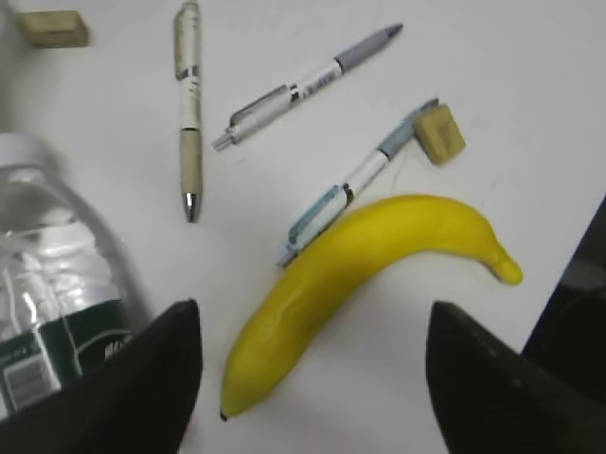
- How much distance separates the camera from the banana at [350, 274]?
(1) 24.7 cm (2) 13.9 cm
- (1) 24.7 cm
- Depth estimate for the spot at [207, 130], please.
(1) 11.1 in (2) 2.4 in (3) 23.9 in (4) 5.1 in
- (1) 11.1 in
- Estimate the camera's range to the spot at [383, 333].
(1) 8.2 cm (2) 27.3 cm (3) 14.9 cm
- (2) 27.3 cm
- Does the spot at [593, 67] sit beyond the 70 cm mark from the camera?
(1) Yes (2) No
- (2) No
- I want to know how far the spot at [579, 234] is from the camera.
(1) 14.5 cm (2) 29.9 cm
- (2) 29.9 cm
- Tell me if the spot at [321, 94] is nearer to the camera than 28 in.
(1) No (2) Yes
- (2) Yes
